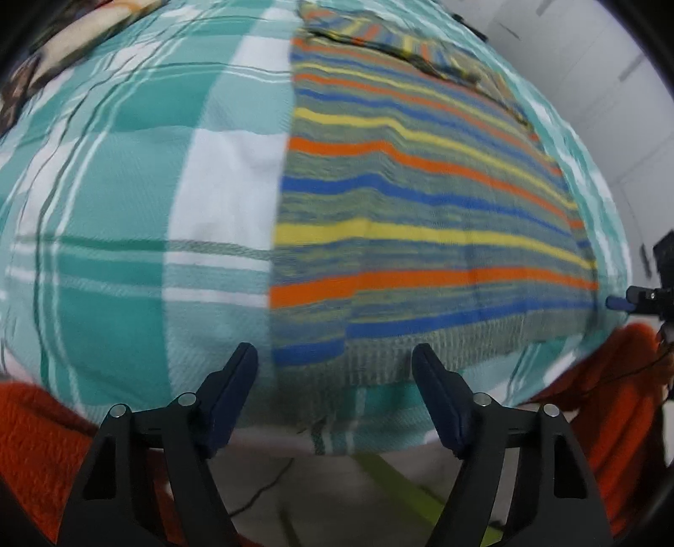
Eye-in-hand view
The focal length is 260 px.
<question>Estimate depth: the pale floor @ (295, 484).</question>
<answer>Close to 58.9 cm.</answer>
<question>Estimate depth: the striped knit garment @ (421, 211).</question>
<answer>Close to 14.1 cm.</answer>
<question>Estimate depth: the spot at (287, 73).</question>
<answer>Close to 16.1 cm.</answer>
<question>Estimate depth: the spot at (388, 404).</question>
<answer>Close to 13.7 cm.</answer>
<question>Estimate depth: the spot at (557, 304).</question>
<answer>Close to 16.7 cm.</answer>
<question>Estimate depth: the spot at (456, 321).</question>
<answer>Close to 13.8 cm.</answer>
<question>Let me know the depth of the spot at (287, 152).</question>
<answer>Maybe 13.0 cm.</answer>
